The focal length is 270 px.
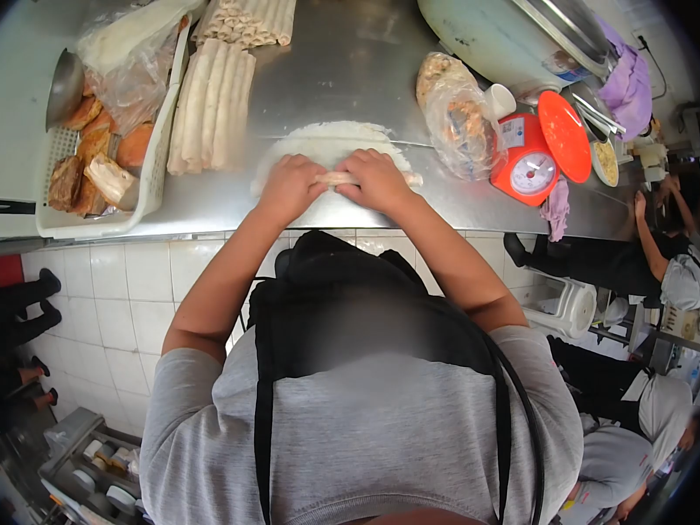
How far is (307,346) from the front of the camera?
0.183 meters

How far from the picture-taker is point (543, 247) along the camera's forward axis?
1266mm

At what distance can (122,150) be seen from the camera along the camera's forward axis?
0.274m

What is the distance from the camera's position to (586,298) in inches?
35.85

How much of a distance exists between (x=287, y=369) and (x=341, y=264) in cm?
20.8

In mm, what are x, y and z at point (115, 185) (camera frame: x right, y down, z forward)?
(-338, -113, 266)

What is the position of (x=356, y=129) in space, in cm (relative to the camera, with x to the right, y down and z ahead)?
(1.3, -21.6, 39.7)

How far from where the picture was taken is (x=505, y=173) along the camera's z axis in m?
0.420

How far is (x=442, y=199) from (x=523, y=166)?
200 mm

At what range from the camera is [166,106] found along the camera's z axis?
0.241 metres

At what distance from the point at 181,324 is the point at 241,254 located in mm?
111

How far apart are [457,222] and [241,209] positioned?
1.206ft

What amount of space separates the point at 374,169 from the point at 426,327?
0.753 ft

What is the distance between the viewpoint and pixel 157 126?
0.241 m

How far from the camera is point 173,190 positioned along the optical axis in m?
0.342

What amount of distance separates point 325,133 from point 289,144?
0.059 meters

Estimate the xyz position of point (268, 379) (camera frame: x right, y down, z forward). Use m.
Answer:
(-0.053, 0.078, 0.161)

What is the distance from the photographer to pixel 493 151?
442 millimetres
